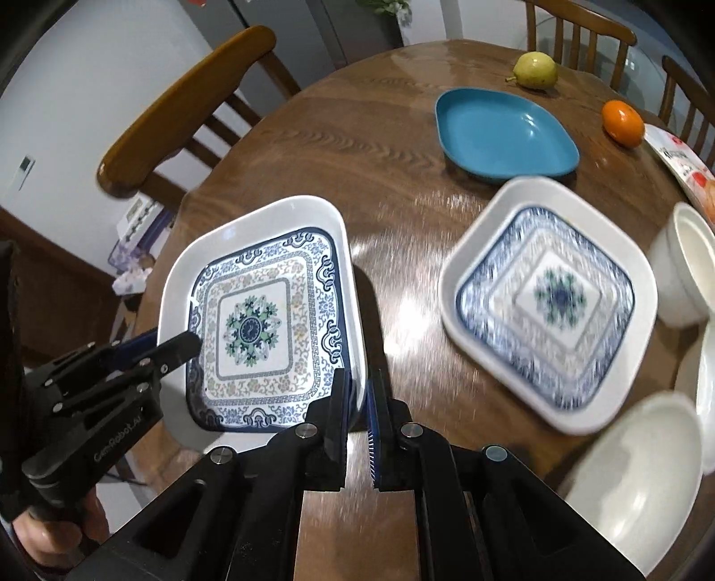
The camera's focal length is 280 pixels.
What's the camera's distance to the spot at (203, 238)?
17.6 cm

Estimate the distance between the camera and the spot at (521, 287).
15.5 cm

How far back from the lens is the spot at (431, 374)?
15.9 cm

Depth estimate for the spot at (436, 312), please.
17.1 cm

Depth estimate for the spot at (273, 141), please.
29.3 cm

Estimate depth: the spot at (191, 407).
15.5 cm

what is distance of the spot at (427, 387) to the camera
15.7 cm

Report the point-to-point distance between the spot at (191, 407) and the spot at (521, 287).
23.4 cm

